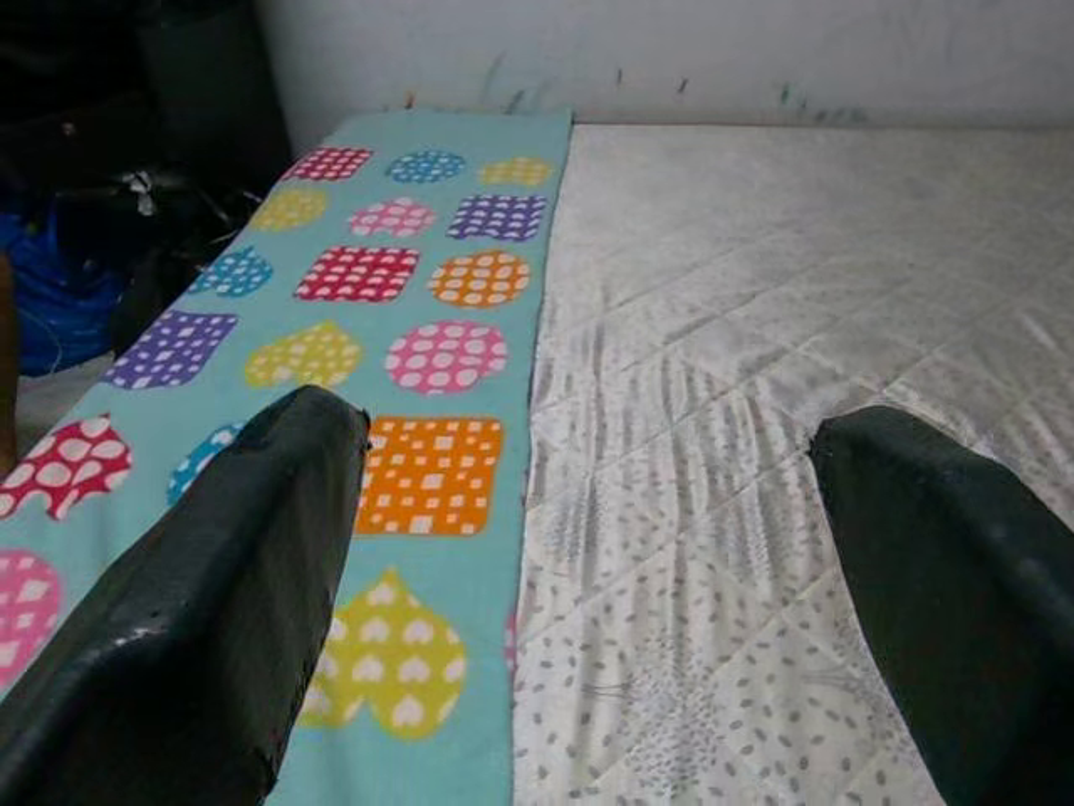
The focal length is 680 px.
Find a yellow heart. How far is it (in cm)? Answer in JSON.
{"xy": [319, 353], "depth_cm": 72.6}
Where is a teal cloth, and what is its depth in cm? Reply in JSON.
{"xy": [464, 578], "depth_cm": 50.6}
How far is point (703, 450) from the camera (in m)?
0.60
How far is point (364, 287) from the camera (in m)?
0.83
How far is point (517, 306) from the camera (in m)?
0.79
